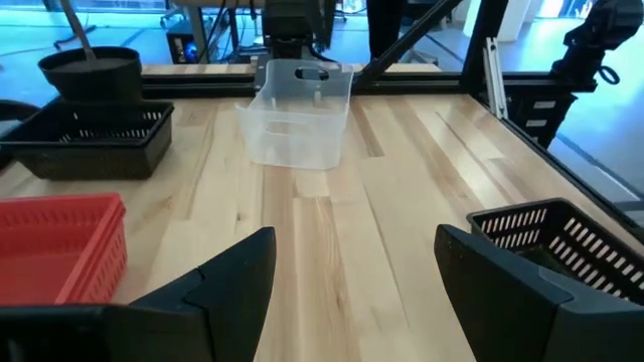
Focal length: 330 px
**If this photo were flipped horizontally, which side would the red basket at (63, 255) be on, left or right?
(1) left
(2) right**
2

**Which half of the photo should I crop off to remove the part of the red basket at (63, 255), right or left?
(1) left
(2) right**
1

